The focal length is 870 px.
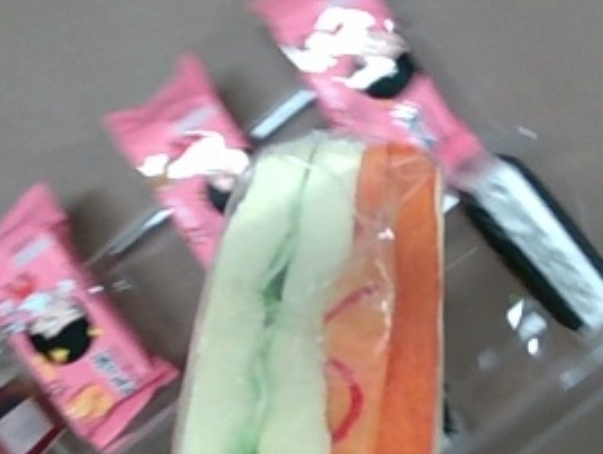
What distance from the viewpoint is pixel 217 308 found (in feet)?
0.529

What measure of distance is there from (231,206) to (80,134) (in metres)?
0.329

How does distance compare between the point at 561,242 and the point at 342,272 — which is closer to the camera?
the point at 342,272

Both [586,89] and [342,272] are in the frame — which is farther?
[586,89]

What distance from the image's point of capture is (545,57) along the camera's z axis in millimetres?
471

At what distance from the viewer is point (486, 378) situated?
1.568ft

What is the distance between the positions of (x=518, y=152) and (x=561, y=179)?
28 mm

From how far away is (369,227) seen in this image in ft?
0.568

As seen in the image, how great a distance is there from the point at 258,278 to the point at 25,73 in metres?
0.365

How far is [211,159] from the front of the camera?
0.416 meters

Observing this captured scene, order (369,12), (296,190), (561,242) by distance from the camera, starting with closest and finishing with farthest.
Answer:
(296,190) < (561,242) < (369,12)

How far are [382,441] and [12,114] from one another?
1.310 feet

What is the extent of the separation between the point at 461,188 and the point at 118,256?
0.221 metres

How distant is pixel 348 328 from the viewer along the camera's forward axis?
0.513ft

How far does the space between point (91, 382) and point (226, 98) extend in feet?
0.551

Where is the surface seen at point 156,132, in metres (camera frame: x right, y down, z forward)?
(-0.067, -0.043, 0.418)

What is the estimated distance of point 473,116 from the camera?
18.67 inches

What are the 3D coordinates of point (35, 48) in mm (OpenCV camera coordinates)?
(-143, -95, 488)

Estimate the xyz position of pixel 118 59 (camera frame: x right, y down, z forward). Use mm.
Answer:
(-98, -89, 486)

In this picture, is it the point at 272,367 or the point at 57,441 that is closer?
the point at 272,367

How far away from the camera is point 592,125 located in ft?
1.545

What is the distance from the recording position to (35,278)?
42.5 centimetres

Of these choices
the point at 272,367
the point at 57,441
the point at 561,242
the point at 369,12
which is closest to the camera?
the point at 272,367
